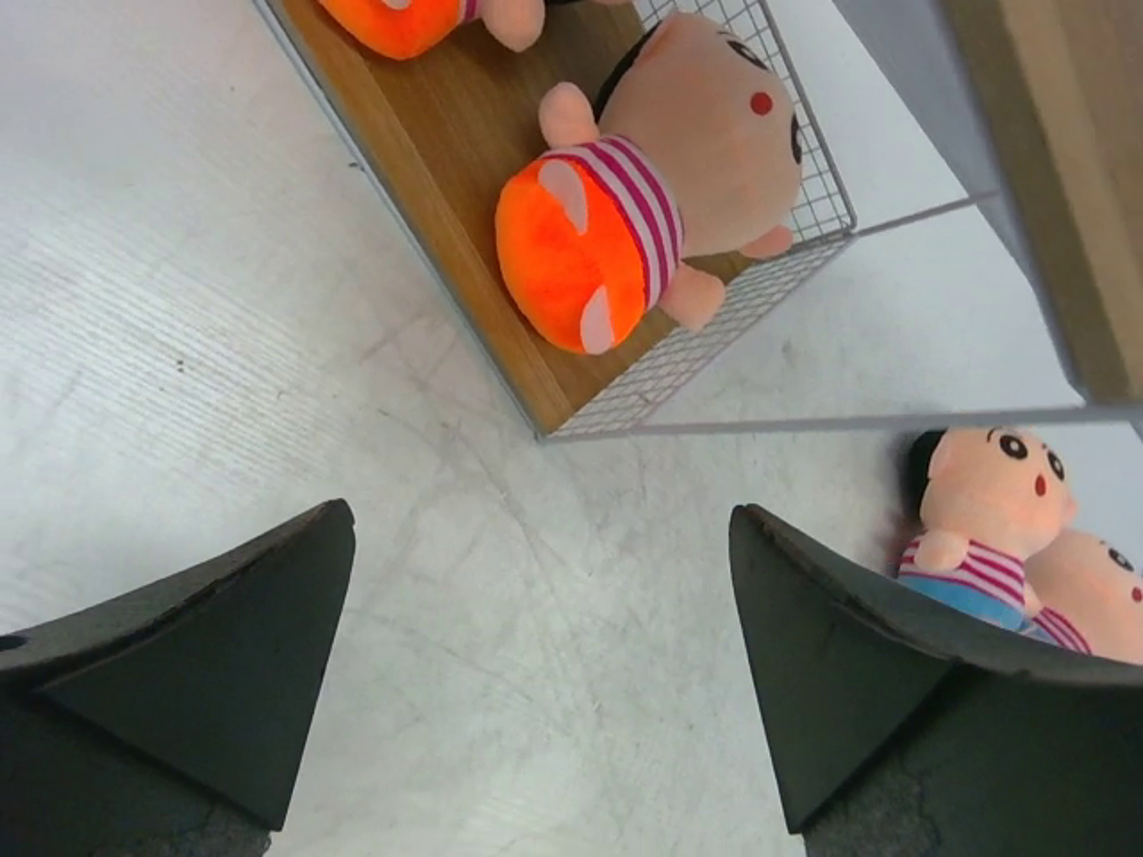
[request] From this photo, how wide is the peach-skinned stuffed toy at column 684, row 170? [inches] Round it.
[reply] 4
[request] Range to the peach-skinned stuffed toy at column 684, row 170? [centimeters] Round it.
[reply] 30
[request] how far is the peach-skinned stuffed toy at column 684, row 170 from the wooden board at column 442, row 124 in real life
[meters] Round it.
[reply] 0.12
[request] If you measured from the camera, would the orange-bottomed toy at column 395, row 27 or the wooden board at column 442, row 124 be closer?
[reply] orange-bottomed toy
